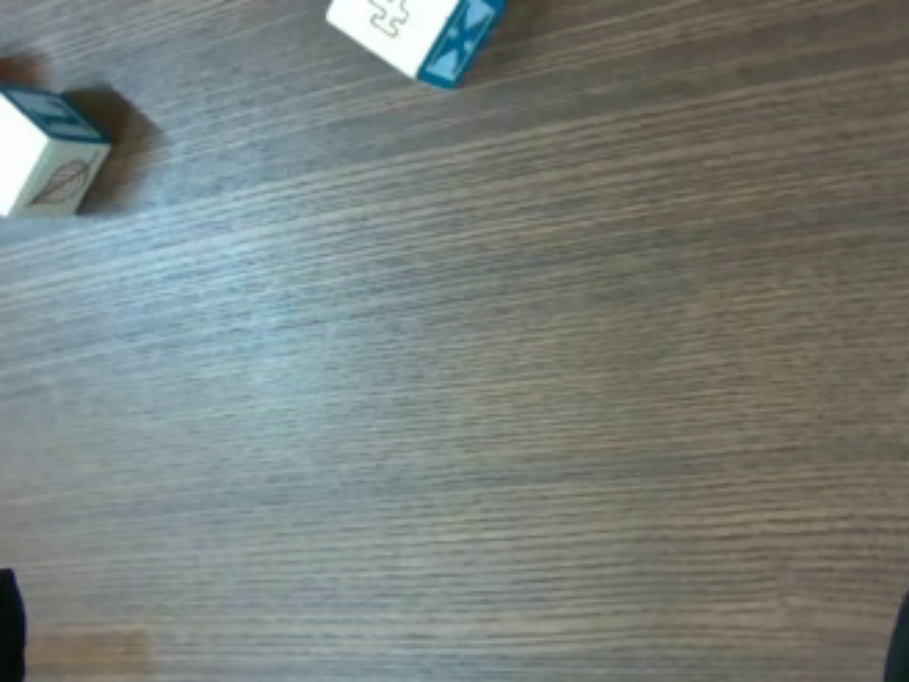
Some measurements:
Operator: Sorting the image centre and the cube at (31, 153) by x descending, which comes first, the centre or the object?
Robot: The centre.
Operator: Is the cube at (31, 153)'s pixel column index in the image higher than the block at (418, 9)'s?
Robot: No.
